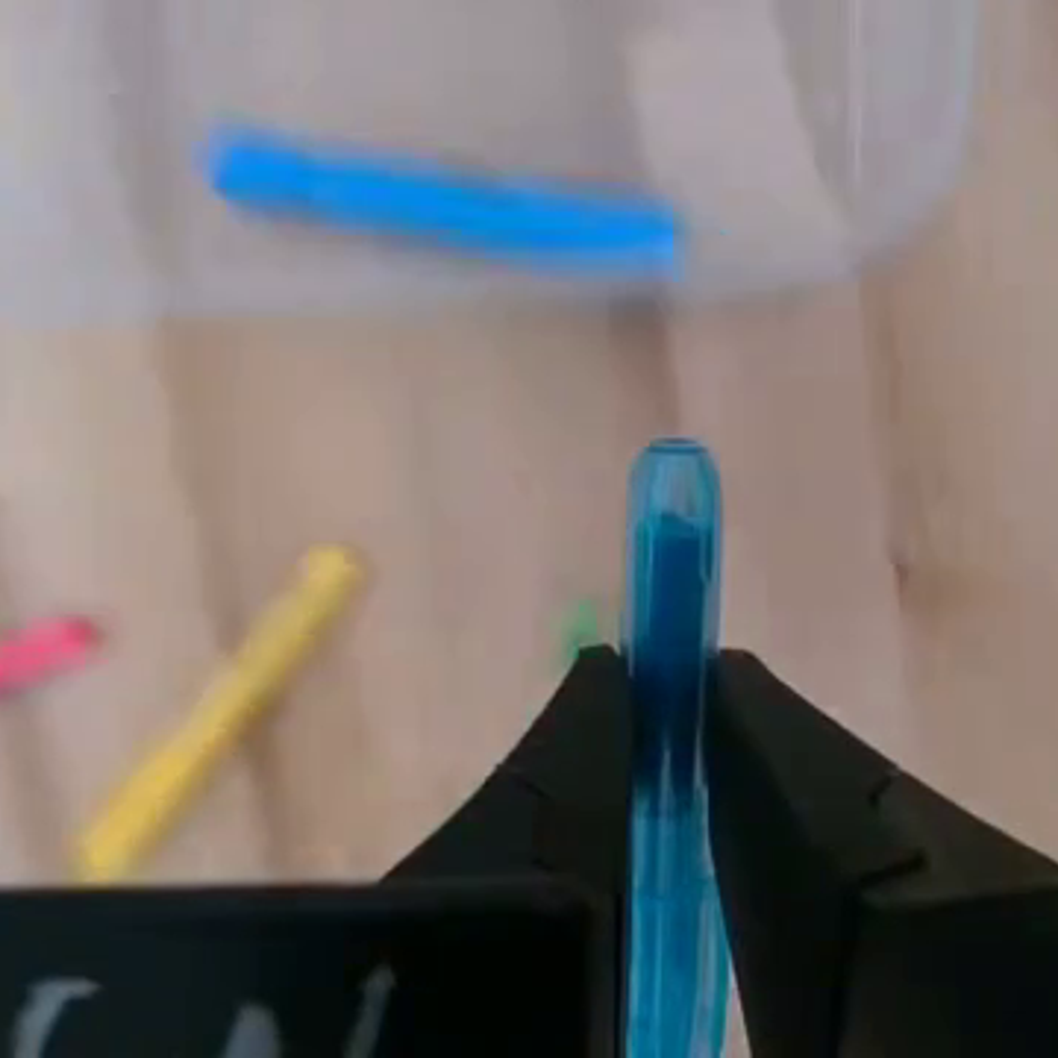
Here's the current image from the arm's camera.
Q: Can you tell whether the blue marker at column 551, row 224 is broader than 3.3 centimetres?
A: No.
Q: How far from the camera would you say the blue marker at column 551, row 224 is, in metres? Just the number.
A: 0.220
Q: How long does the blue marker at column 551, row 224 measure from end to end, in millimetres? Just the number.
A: 121
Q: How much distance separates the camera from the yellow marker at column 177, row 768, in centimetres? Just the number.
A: 27.0
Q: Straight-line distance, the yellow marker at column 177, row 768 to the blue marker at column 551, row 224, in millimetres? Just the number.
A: 182
